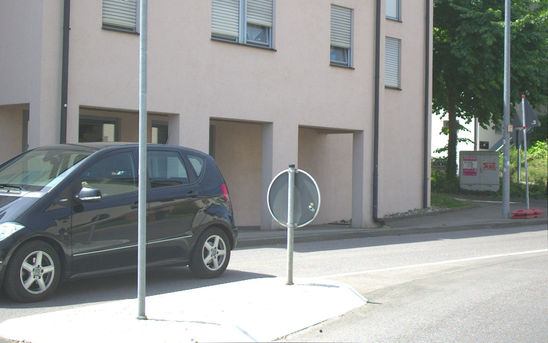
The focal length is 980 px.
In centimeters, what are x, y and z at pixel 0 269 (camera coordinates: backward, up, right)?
(-908, -94, -252)

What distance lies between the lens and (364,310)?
374 inches

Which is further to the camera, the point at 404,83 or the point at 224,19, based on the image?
the point at 404,83

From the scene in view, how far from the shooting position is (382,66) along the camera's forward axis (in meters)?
22.9

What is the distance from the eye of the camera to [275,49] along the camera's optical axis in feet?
66.5

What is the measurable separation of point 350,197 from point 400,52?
442 cm

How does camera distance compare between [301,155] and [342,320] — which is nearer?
[342,320]

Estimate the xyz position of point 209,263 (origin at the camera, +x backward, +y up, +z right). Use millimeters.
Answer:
(-11282, -1098, -720)

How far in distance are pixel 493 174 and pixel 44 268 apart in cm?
2807

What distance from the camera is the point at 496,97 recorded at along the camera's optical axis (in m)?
30.1

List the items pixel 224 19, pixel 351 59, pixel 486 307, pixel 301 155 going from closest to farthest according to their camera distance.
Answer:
1. pixel 486 307
2. pixel 224 19
3. pixel 301 155
4. pixel 351 59

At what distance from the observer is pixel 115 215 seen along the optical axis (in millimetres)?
10131

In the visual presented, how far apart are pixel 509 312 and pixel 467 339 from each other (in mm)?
1550

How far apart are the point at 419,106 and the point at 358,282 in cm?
1598

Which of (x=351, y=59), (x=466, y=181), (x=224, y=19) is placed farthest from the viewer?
(x=466, y=181)

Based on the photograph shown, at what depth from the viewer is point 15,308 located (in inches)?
362

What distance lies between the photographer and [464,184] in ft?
120

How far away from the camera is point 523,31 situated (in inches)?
1126

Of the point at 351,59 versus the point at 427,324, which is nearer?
the point at 427,324

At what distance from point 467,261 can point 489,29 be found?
52.5 feet

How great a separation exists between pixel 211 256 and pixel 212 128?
771 centimetres

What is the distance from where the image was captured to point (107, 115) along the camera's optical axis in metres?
19.2

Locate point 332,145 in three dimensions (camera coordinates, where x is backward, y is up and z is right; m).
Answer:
(-24.20, 0.54, 1.48)
